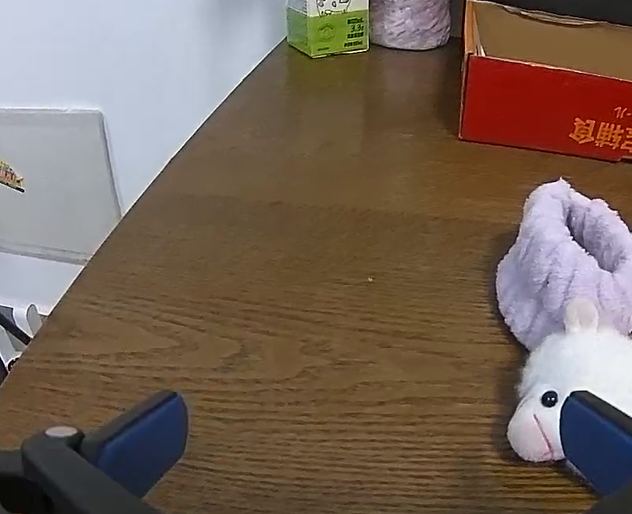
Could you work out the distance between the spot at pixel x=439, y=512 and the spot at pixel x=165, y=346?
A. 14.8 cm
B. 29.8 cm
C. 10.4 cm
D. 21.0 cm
A.
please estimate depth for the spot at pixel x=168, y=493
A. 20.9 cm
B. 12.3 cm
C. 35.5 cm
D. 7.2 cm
A.
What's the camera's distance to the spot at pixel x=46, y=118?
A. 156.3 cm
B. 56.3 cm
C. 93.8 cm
C.
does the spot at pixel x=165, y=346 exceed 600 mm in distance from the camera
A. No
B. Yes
A.
